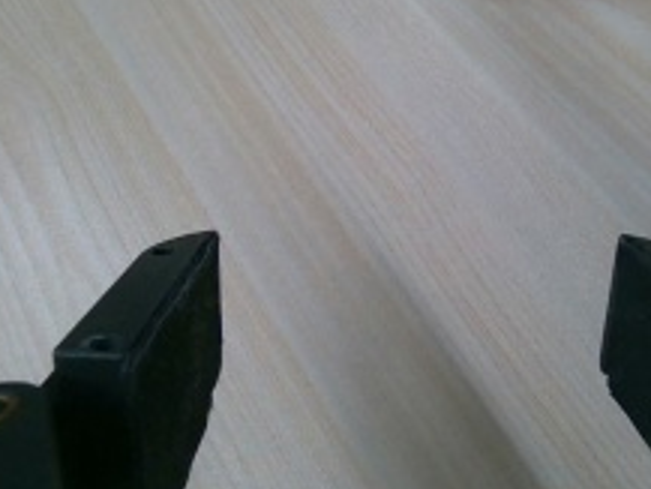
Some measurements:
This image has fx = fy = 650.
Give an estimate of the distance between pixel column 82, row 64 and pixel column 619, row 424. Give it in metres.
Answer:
0.175 m.
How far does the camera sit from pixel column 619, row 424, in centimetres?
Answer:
14.5 cm.
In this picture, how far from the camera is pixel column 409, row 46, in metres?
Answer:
0.181 m.
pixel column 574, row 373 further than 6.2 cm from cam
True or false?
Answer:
True.
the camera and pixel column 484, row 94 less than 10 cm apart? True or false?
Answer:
False.
